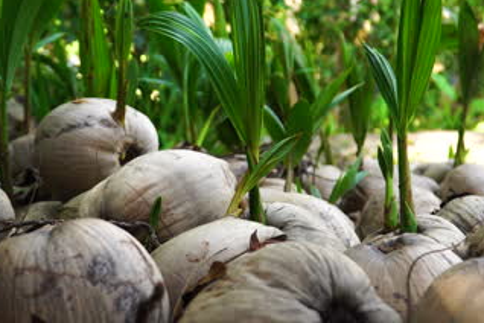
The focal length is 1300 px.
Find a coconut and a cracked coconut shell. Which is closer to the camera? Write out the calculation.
Coconut: at (166, 182), depth ≈ 184.8 cm
Cracked coconut shell: at (89, 145), depth ≈ 210.9 cm
Depths: 184.8 < 210.9
Closer: coconut
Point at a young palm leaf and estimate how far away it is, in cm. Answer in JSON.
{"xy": [410, 67], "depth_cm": 189.5}
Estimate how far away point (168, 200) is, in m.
1.835
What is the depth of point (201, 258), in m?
1.663
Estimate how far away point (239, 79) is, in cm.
191.3
